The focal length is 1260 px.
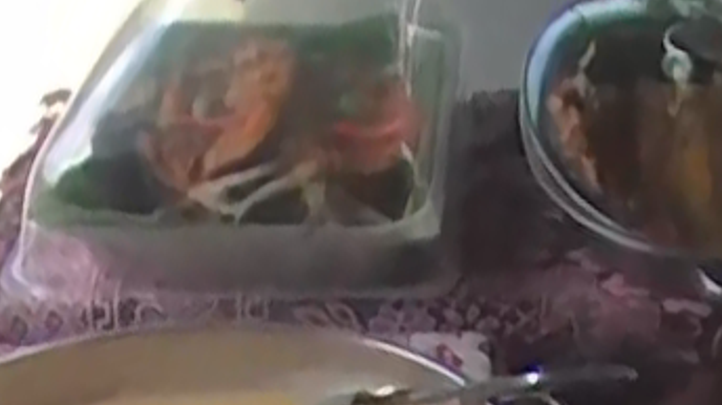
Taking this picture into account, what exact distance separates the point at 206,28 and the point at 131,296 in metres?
0.219

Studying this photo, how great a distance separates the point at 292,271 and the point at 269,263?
1.5cm

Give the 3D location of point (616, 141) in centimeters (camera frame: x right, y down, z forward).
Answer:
(18.0, -4.3, 88.8)

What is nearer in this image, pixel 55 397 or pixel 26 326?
pixel 55 397

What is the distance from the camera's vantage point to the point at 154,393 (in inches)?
28.60

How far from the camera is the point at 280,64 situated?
883mm

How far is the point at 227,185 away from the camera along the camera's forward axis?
31.75 inches

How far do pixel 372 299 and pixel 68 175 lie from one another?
8.46 inches

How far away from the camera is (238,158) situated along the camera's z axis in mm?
854

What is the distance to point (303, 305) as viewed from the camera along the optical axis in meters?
0.776

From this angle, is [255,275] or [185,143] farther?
[185,143]

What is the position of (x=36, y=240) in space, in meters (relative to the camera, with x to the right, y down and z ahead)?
(-0.198, 0.023, 0.766)

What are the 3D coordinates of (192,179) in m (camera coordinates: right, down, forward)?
(-0.113, -0.015, 0.841)

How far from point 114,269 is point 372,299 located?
0.548 ft

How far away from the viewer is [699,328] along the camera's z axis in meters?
0.771

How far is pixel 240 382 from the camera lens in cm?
71.7

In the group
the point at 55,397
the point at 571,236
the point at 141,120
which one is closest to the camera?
the point at 55,397

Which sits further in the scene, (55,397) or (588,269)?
(588,269)

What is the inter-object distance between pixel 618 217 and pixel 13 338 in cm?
39.6

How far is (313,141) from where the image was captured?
0.864 metres

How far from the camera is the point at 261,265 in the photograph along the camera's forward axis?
0.771 m

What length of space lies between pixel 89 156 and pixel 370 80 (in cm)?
19.9

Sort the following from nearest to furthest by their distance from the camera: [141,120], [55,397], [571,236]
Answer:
[55,397] → [571,236] → [141,120]
